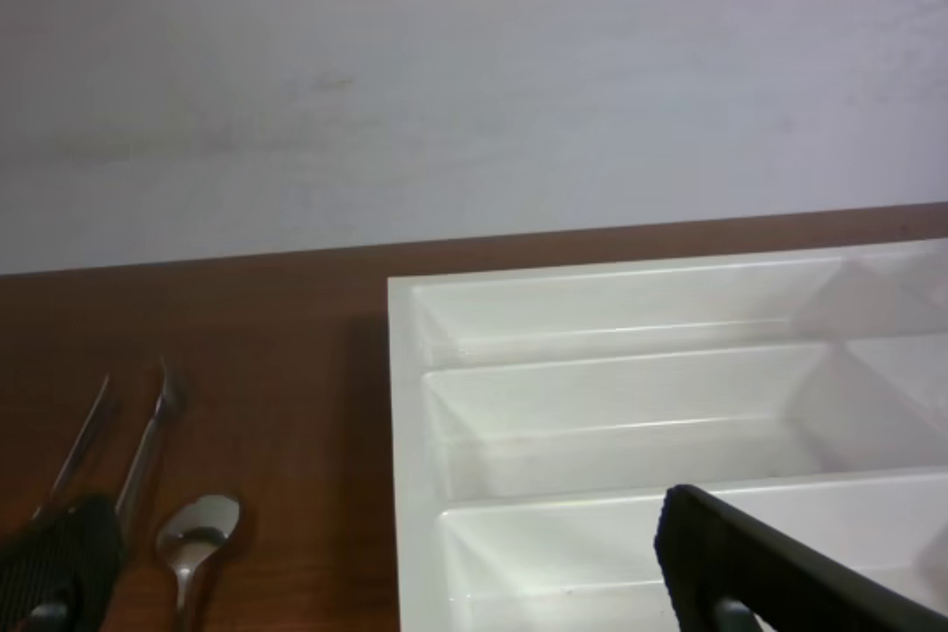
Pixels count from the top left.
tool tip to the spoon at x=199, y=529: 24.7 cm
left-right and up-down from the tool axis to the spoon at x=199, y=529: 10.4 cm left, 16.4 cm down
